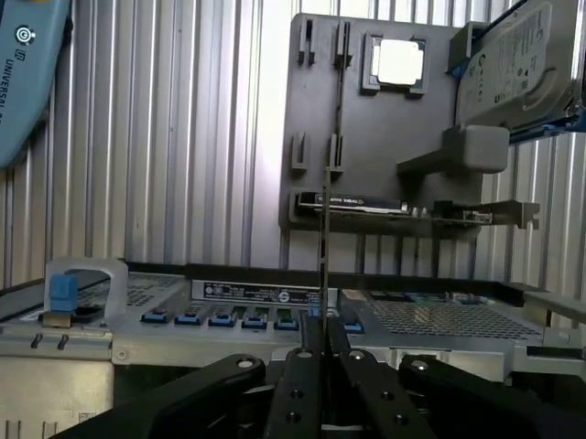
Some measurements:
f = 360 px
1. For the spot at (202, 347) and the spot at (51, 68), whose distance to the camera is larger?
The spot at (51, 68)
2. how far away is the grey holder at (366, 127) from the camera in this shot
(in mm)
Around 362 millimeters
3. Figure out whether the spot at (106, 359) or the spot at (337, 255) is nearer the camera.
The spot at (106, 359)
4. Give an estimate of the distance between the spot at (202, 347) and the grey holder at (366, 127). (in mm)
Around 263 millimeters
5. Is the spot at (113, 124) more in the foreground than the spot at (19, 288)? Write 1 for yes and 0 for no.
0
